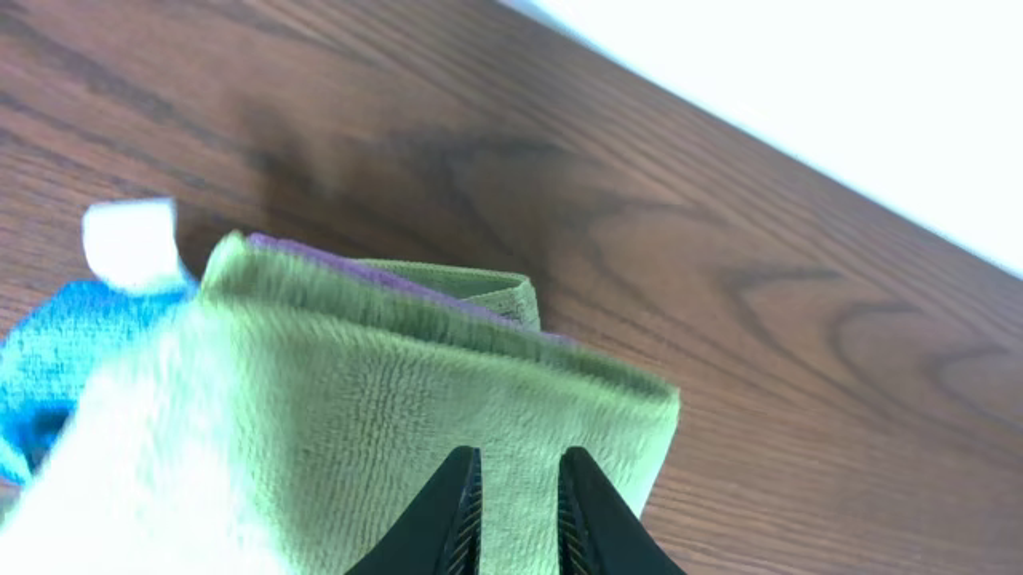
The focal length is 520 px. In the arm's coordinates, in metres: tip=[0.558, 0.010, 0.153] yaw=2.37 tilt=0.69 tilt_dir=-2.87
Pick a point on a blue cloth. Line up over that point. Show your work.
Blue cloth: at (87, 325)
Where the gripper would land: (451, 439)
Offset right in the image ≈ -0.089 m
Offset up in the image ≈ 0.027 m
Image right, in the arm's axes = (cos(yaw), sin(yaw)) = (cos(2.37), sin(2.37)) = (-0.717, 0.697)
Image up, in the arm's axes = (-sin(yaw), cos(yaw)) = (-0.697, -0.717)
Move = offset right × image right + offset up × image up = -0.089 × (-0.717, 0.697) + 0.027 × (-0.697, -0.717) = (0.045, -0.081) m
New position = tip + move = (0.558, 0.010) + (0.045, -0.081) = (0.603, -0.071) m
Length of the move = √(0.045² + (-0.081)²) = 0.093 m
Lined up already (within 0.02 m)? 0.093 ≥ 0.02, so no
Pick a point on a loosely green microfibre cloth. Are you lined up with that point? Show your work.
Loosely green microfibre cloth: at (261, 436)
Where the gripper would land: (451, 439)
Offset right in the image ≈ -0.045 m
Offset up in the image ≈ 0.001 m
Image right, in the arm's axes = (cos(yaw), sin(yaw)) = (cos(2.37), sin(2.37)) = (-0.717, 0.697)
Image up, in the arm's axes = (-sin(yaw), cos(yaw)) = (-0.697, -0.717)
Move = offset right × image right + offset up × image up = -0.045 × (-0.717, 0.697) + 0.001 × (-0.697, -0.717) = (0.032, -0.032) m
New position = tip + move = (0.558, 0.010) + (0.032, -0.032) = (0.590, -0.022) m
Length of the move = √(0.032² + (-0.032)²) = 0.045 m
Lined up (within 0.02 m)? 0.045 ≥ 0.02, so no
